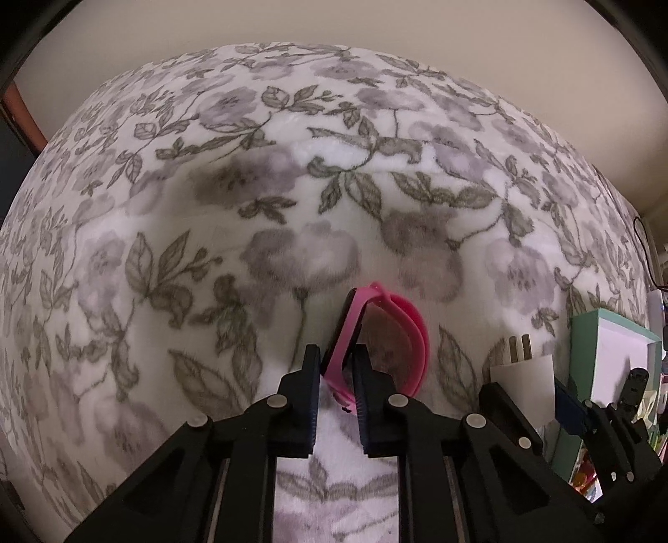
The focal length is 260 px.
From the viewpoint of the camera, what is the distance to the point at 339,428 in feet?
0.391

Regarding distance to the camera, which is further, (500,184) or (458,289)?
(500,184)

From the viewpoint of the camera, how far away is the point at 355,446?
11.6 cm

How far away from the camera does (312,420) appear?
7.5 cm

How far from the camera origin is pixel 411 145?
0.551ft

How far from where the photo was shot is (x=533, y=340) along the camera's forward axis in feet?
0.450

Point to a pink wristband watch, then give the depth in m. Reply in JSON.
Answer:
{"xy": [388, 334], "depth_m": 0.135}

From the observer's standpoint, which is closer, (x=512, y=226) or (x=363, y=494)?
(x=363, y=494)

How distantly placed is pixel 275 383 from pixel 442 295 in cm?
10.7

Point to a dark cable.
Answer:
(643, 251)

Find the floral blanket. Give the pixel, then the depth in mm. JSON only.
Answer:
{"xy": [292, 188], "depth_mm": 157}

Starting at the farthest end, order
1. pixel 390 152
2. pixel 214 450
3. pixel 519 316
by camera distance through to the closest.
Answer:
pixel 390 152
pixel 519 316
pixel 214 450

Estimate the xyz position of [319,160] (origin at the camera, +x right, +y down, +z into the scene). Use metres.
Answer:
(-0.010, -0.089, 0.164)

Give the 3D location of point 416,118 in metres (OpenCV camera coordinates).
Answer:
(0.075, -0.153, 0.188)

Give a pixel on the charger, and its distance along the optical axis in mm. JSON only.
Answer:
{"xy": [522, 376], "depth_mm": 103}

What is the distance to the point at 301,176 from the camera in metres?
0.160

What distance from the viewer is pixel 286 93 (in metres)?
0.192

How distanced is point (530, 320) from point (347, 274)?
0.445 feet

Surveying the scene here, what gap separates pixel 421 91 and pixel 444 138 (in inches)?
3.31

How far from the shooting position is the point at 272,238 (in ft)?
0.481

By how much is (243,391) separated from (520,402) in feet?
0.484
